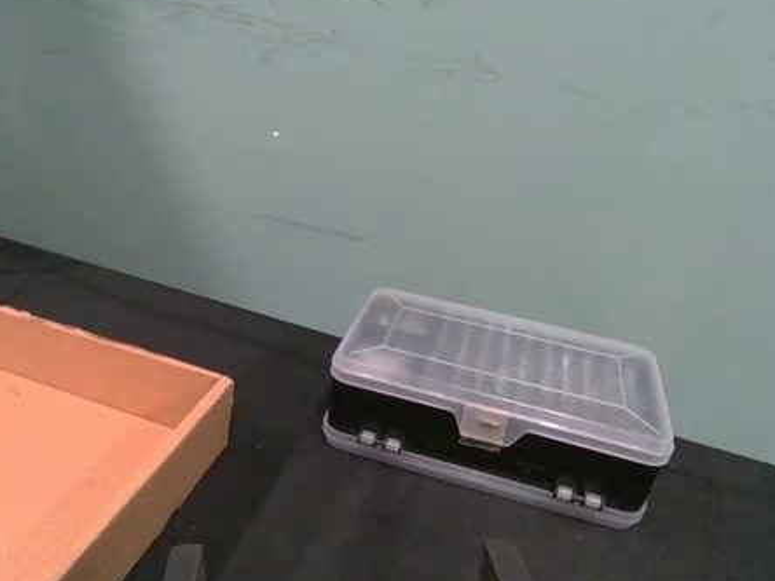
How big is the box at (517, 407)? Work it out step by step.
Physical size ≈ 15.2 cm
Endpoints: (333, 357), (670, 449)
Apparent size = √((670 − 333)² + (449 − 357)²) = 349 px
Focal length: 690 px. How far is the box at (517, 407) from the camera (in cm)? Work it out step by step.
Depth = focal length × physical size / apparent size = 690 × 15.2 / 349 = 30.1 cm
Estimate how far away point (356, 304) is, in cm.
74.5
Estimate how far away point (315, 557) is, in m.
0.286
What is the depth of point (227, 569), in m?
0.277
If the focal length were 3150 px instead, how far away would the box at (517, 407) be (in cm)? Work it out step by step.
Depth = focal length × physical size / apparent size = 3150 × 15.2 / 349 = 137.2 cm
